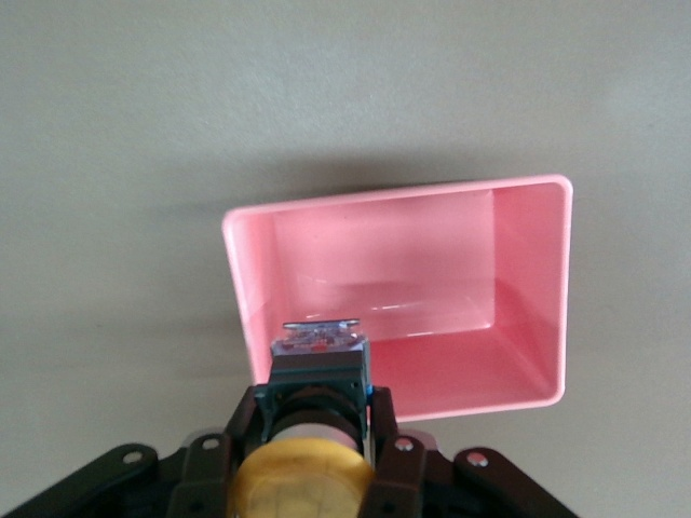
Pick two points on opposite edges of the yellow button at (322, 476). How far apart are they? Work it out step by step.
True size ≈ 3.4 cm
Edges: (234, 476), (371, 476)
Size in the image = 371 - 234 = 137 px
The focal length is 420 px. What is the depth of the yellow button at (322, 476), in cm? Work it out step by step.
Depth = focal length * true size / size in the image = 420 * 3.4 / 137 = 10.4 cm
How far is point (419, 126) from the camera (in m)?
0.23
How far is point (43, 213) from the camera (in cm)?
23.7
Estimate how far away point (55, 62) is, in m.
0.22
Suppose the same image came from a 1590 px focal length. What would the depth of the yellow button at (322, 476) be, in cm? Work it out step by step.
Depth = focal length * true size / size in the image = 1590 * 3.4 / 137 = 39.5 cm
